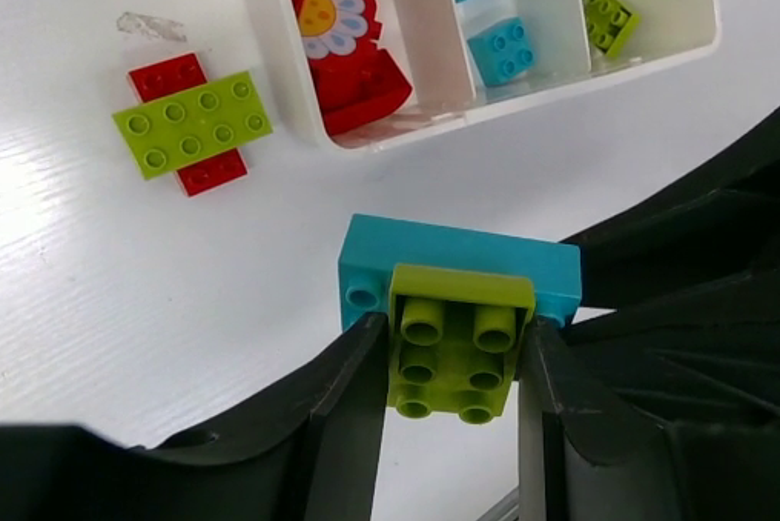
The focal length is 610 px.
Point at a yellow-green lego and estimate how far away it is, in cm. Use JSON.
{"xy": [175, 132], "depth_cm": 27.4}
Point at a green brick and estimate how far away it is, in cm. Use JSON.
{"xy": [611, 22], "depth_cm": 39.2}
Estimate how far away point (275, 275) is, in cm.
34.7
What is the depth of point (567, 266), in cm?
16.3
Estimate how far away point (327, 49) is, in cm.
29.2
